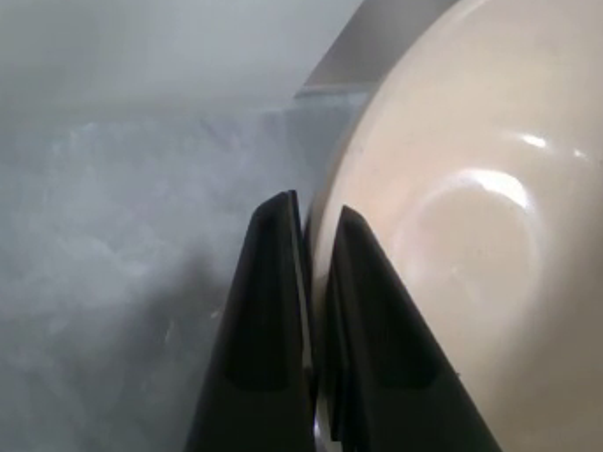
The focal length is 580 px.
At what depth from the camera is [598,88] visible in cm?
14.8

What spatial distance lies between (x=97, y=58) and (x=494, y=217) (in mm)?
425

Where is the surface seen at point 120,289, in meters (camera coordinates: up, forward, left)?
(-0.085, 0.749, 0.243)

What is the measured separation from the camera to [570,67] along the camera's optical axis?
5.62 inches

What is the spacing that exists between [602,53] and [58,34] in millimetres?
405

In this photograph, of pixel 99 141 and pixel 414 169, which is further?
pixel 99 141

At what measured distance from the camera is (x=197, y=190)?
791mm

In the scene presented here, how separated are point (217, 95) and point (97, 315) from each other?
13.02 inches

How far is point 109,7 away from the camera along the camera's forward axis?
40.7cm

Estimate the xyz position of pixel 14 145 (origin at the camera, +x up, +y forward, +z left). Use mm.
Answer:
(106, 728, 376)

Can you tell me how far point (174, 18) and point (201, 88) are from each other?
0.18 meters

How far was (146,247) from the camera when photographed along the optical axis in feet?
2.51

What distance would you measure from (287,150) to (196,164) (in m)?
0.13

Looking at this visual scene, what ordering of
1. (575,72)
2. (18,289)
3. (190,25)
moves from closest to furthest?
(575,72) → (190,25) → (18,289)

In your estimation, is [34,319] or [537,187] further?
[34,319]

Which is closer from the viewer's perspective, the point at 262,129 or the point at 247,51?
the point at 247,51

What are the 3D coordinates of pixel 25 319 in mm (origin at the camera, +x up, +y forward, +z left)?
(-121, 712, 357)

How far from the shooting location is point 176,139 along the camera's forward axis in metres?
0.79

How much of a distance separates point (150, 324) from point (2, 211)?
0.24 metres

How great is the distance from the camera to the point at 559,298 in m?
0.17

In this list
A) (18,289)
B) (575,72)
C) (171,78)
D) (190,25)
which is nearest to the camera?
(575,72)

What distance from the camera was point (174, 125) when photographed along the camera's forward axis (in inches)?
31.20

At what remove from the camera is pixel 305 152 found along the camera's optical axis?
84.0 cm
